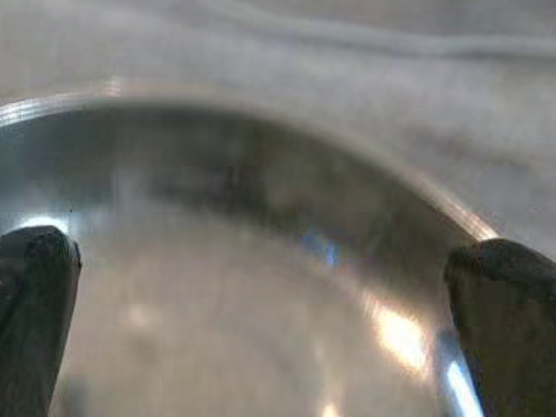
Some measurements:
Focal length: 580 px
* **depth at the dish at (222, 321) (inches):** 5
* **d(the surface at (262, 20), the surface at (344, 416)) (inches):** 6
* **the surface at (65, 23) depth estimate (inches):** 7
* **camera range to the surface at (295, 45) (inches):** 8
